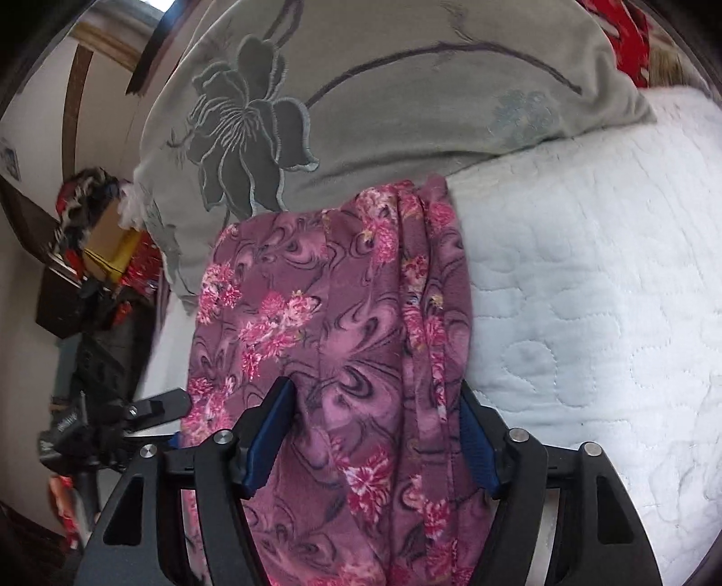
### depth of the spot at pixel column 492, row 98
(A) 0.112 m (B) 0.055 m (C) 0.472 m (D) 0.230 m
(A)

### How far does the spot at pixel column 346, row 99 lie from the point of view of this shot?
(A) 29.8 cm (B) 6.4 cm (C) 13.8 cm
(C)

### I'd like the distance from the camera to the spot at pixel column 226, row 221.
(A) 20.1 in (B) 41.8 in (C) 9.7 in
(C)

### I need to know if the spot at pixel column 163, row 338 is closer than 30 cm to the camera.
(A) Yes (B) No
(B)

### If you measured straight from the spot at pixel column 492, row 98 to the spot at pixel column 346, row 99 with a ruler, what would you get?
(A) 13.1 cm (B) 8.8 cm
(B)

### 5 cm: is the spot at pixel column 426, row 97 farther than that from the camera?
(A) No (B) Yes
(B)

